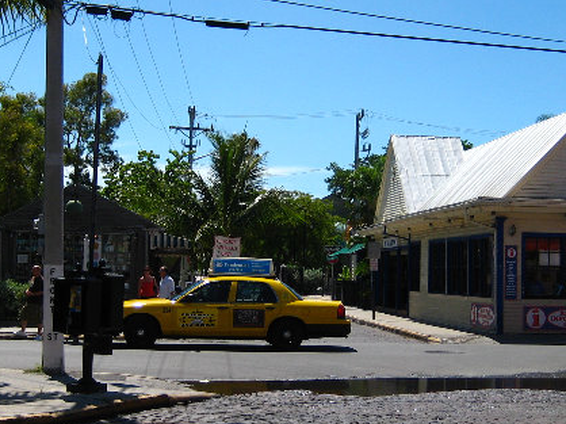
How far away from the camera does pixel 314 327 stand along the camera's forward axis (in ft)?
64.7

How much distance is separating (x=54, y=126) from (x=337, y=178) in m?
56.9

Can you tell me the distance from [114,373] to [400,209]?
864 inches

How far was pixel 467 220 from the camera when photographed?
89.0ft

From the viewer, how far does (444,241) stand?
29736 mm

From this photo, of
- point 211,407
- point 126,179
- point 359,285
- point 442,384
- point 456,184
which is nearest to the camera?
point 211,407

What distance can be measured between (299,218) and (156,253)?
851cm

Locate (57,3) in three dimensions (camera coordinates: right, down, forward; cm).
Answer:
(-320, -296, 1344)

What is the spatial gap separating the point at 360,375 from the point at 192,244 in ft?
73.3

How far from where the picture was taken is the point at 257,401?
11686 millimetres

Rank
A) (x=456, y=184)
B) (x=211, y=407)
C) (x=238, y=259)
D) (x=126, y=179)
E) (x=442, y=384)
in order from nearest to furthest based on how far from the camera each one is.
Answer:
(x=211, y=407), (x=442, y=384), (x=238, y=259), (x=456, y=184), (x=126, y=179)

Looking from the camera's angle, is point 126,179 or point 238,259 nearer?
point 238,259

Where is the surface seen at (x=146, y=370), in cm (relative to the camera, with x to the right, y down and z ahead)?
(-222, 259, 1531)

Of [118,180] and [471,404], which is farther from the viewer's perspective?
[118,180]

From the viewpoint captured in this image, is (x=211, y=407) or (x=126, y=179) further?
(x=126, y=179)

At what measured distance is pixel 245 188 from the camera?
34.6 metres

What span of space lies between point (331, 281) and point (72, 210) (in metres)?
24.0

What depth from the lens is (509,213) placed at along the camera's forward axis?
25020 mm

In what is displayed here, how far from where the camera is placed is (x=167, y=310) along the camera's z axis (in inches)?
768

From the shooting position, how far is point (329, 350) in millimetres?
19836

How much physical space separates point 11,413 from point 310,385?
17.2ft

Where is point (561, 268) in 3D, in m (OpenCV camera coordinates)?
(7.68, 1.57, 25.76)

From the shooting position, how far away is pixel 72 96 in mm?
51112
